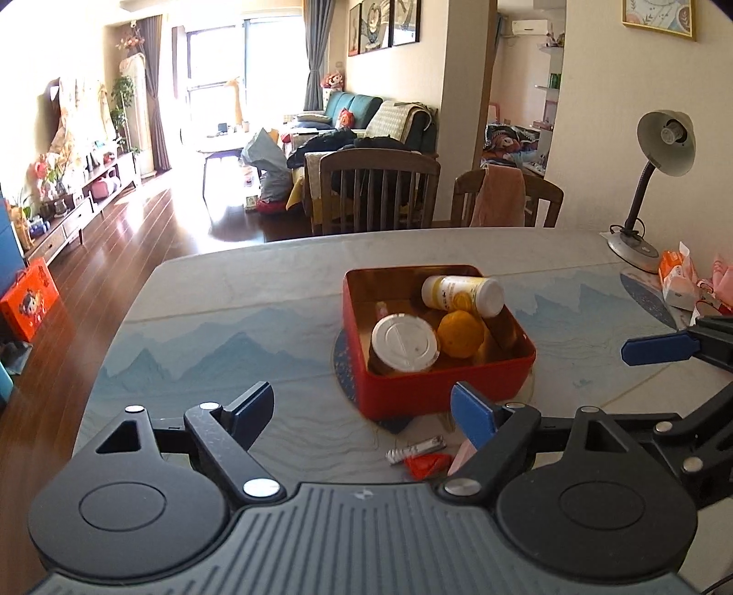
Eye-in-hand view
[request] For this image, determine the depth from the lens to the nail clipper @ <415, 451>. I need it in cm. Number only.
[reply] 29
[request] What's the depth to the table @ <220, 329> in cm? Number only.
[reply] 41
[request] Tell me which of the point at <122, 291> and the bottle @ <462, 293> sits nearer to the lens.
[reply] bottle @ <462, 293>
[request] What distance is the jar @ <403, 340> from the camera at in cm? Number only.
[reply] 36
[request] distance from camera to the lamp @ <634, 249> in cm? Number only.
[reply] 63
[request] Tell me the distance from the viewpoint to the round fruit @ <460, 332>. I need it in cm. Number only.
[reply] 35
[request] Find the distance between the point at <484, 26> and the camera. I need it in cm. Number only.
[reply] 149
